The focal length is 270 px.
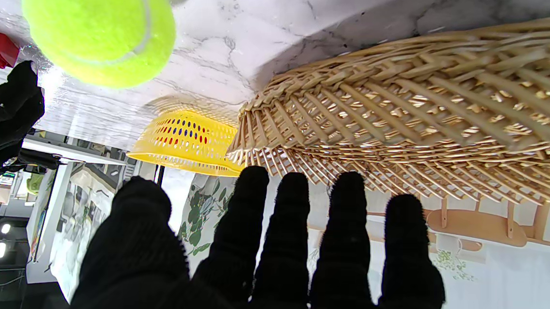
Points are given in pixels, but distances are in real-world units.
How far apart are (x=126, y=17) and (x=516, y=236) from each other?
2.400 feet

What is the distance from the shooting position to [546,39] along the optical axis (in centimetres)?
11.4

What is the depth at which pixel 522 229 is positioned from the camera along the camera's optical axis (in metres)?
0.534

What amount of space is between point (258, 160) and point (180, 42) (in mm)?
161

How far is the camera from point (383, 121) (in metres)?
0.128

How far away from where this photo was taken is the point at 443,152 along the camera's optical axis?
0.922 ft

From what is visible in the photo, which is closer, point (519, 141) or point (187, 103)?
point (519, 141)

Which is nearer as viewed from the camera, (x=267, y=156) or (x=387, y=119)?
(x=387, y=119)

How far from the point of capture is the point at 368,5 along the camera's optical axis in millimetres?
139

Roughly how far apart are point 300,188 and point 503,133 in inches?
3.42

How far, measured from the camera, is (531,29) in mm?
124

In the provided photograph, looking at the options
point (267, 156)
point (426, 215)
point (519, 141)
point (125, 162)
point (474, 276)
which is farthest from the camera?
point (125, 162)

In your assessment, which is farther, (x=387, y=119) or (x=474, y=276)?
(x=474, y=276)

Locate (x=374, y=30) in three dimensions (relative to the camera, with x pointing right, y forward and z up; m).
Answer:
(0.058, 0.157, 0.072)

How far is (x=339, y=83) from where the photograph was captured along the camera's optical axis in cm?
15.1

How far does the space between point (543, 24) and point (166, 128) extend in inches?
13.72

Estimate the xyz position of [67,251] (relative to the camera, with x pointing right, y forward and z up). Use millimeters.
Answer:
(-1777, 2221, -827)

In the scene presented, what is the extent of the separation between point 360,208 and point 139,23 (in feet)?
0.427

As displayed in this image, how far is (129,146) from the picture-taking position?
0.820 meters

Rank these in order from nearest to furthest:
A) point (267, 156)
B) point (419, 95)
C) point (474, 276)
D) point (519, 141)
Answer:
point (519, 141) → point (419, 95) → point (267, 156) → point (474, 276)

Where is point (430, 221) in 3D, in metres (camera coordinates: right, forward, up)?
(0.357, 0.608, -0.154)

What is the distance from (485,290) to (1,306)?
6.180 m

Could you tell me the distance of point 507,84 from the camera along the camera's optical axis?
0.107 meters
